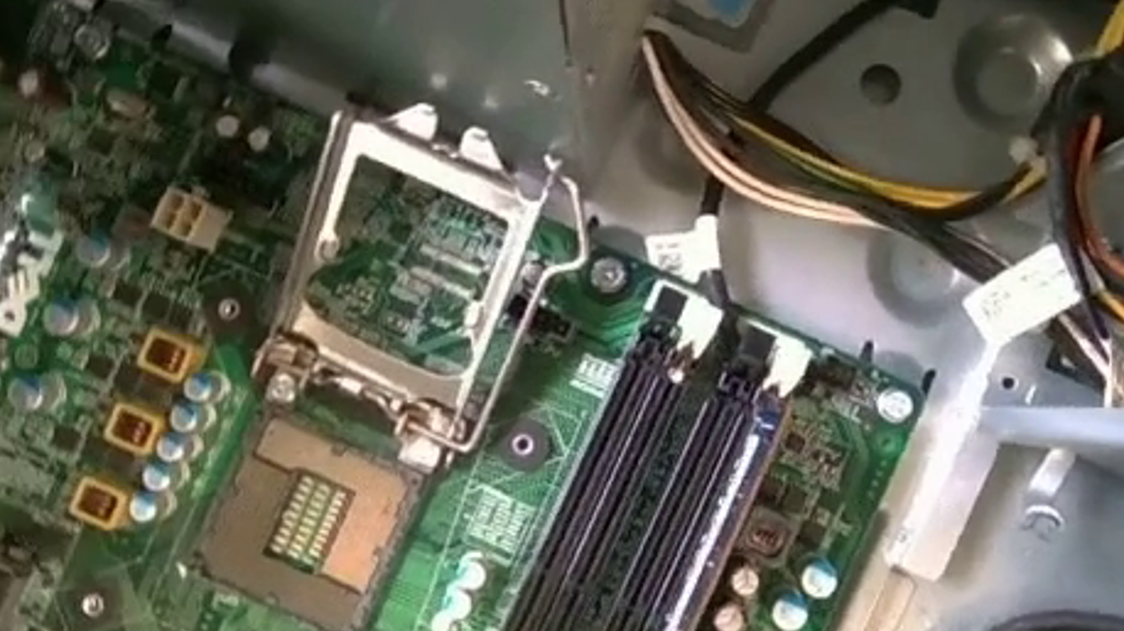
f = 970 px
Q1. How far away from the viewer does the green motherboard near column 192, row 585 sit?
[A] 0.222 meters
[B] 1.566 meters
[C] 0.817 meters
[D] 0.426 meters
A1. [A]

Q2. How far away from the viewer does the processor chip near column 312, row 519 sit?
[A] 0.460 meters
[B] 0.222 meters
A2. [B]

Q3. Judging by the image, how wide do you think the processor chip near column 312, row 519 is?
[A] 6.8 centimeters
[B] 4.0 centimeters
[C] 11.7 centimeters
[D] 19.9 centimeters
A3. [B]

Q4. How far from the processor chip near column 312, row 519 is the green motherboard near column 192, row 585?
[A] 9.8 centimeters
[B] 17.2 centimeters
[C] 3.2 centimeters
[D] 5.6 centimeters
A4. [C]

